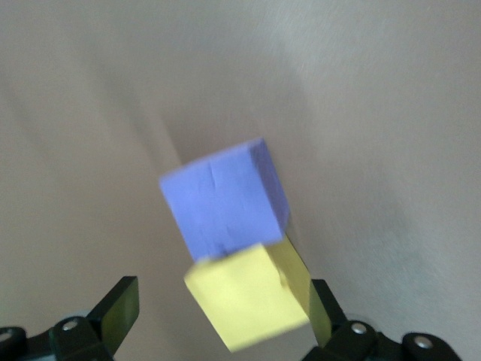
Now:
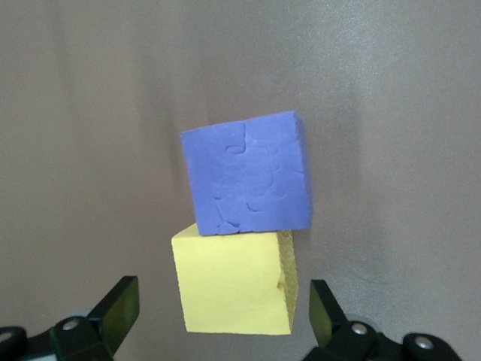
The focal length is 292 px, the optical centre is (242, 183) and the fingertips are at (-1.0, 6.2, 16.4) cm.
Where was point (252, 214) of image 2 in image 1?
[233, 236]
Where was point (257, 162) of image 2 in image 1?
[227, 194]
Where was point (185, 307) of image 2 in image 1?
[216, 326]
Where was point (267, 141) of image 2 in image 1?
[231, 175]
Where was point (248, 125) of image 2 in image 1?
[211, 165]
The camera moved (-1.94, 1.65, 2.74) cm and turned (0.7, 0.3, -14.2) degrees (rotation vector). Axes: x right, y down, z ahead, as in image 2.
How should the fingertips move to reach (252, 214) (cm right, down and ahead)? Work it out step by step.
Same point in image 1: (233, 236)
Lens distortion: small
With the camera's turn undone = (233, 236) rotated by (-0.7, -0.3, 14.2) degrees = (218, 236)
Shift in x = 218 - 252 = -34 px
Pixels from centre = 218 - 242 = -24 px
Depth = (focal length * move right - pixels from centre * move ahead) / shift = (292 * (-1.94) - (-24) * 2.74) / (-34) = (-566.48 - (-65.76)) / (-34) = -500.72 / (-34) = 14.7 cm
Right of the camera = (x - centre x) * depth / focal length = (252 - 242) * 14.7 / 292 = 0.5 cm
Down from the camera = (y - centre y) * depth / focal length = (214 - 183) * 14.7 / 292 = 1.6 cm
Offset = (right, down, depth) - fingertips = (0.5, 1.6, 14.7) - (-1.0, 6.2, 16.4) = (1.5, -4.6, -1.7) cm
Between the fingers? no
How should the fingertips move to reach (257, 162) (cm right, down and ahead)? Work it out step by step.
Same point in image 1: (227, 194)
Lens distortion: small
With the camera's turn undone = (227, 194) rotated by (-0.7, -0.3, 14.2) degrees = (223, 193)
Shift in x = 223 - 257 = -34 px
Pixels from centre = 223 - 242 = -19 px
Depth = (focal length * move right - pixels from centre * move ahead) / shift = (292 * (-1.94) - (-19) * 2.74) / (-34) = (-566.48 - (-52.06)) / (-34) = -514.42 / (-34) = 15.1 cm
Right of the camera = (x - centre x) * depth / focal length = (257 - 242) * 15.1 / 292 = 0.8 cm
Down from the camera = (y - centre y) * depth / focal length = (162 - 183) * 15.1 / 292 = -1.1 cm
Offset = (right, down, depth) - fingertips = (0.8, -1.1, 15.1) - (-1.0, 6.2, 16.4) = (1.8, -7.3, -1.3) cm
Between the fingers? no
